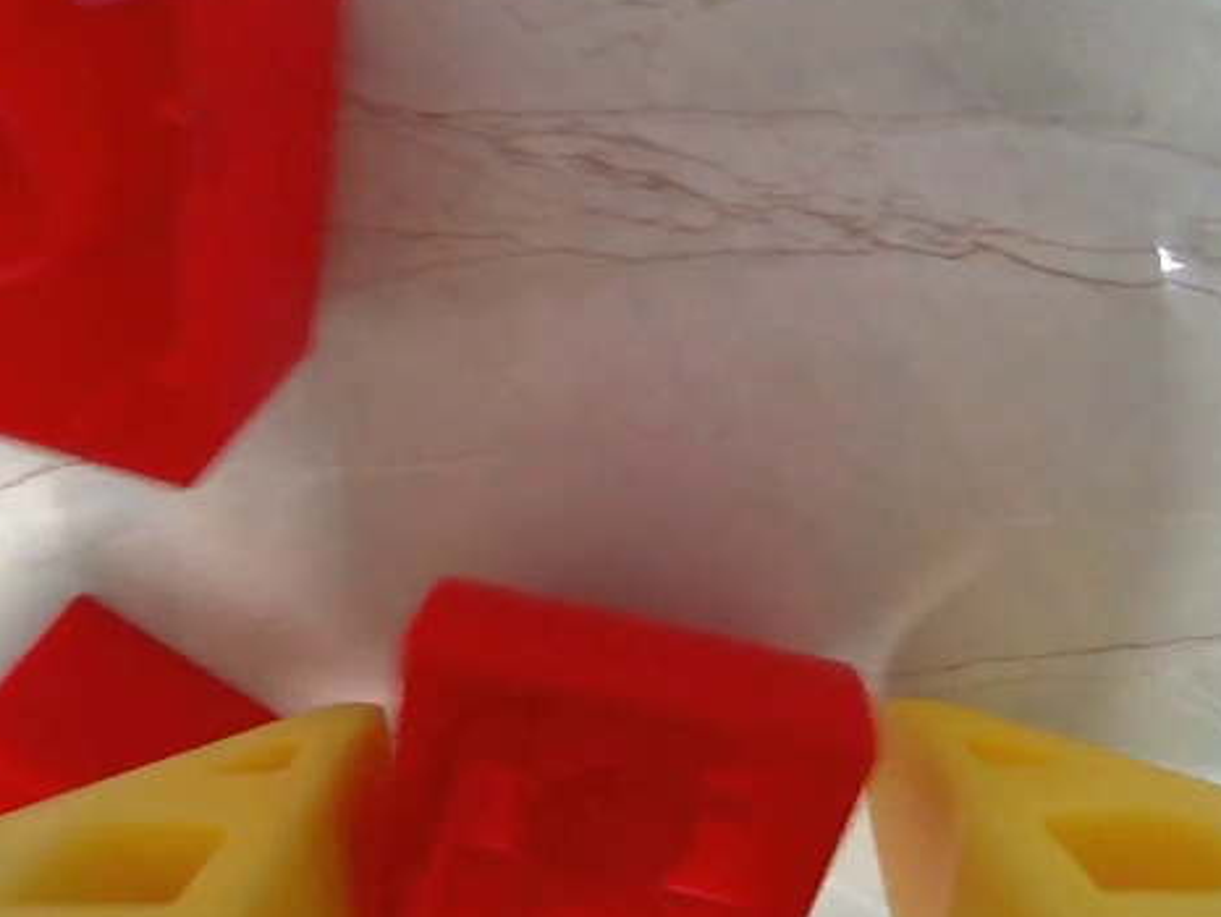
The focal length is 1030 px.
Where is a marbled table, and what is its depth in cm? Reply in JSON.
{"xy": [968, 48], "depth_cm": 6.7}
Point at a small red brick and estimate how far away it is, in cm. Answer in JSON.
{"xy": [627, 808], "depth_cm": 7.2}
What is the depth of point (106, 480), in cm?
9.5
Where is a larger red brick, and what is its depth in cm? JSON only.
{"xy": [53, 166], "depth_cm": 5.8}
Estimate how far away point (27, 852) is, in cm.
6.5
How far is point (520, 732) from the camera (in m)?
0.07
